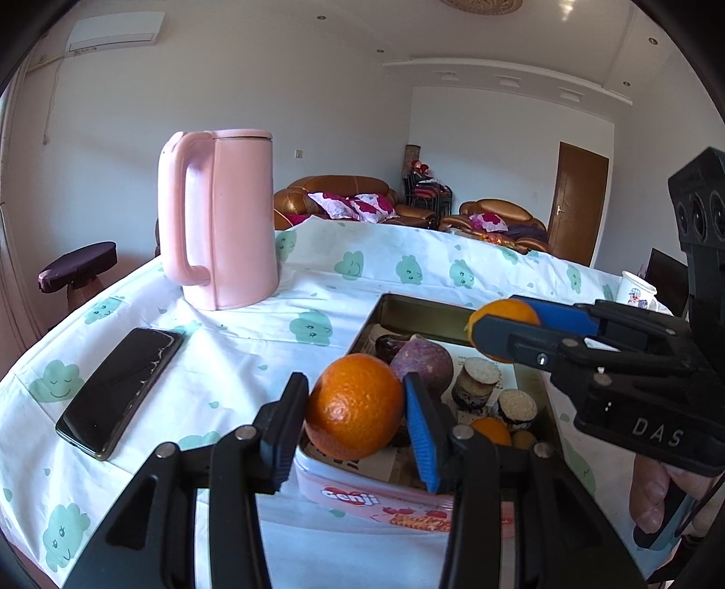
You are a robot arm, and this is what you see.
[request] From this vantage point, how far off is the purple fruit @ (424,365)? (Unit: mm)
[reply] 180 mm
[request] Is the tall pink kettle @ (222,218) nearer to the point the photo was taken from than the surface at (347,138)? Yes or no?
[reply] Yes
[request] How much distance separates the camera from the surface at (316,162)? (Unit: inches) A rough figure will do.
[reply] 112 in
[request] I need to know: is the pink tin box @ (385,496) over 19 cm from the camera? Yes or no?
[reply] No
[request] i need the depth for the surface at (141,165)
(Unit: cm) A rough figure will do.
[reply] 140 cm
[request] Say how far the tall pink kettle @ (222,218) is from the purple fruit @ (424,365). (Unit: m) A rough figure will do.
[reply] 0.25 m
